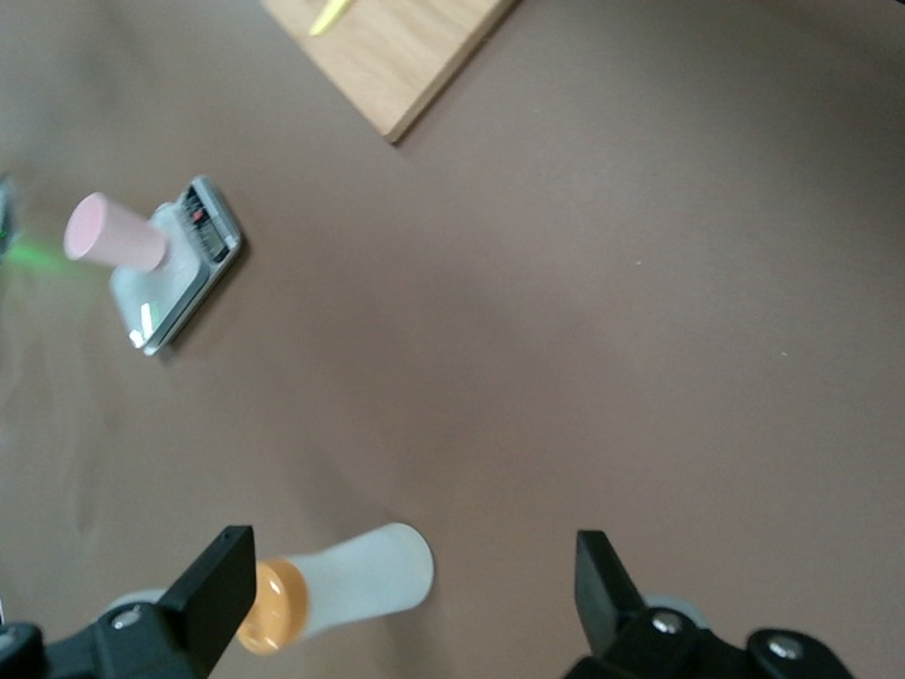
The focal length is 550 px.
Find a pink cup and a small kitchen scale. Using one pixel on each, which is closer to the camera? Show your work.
Pink cup: pixel (105, 232), depth ≈ 60.0 cm
Small kitchen scale: pixel (156, 300), depth ≈ 66.9 cm
Comparison: 60.0 < 66.9
Answer: pink cup
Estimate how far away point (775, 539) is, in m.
0.344
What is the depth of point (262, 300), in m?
0.626
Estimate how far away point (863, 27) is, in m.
0.369
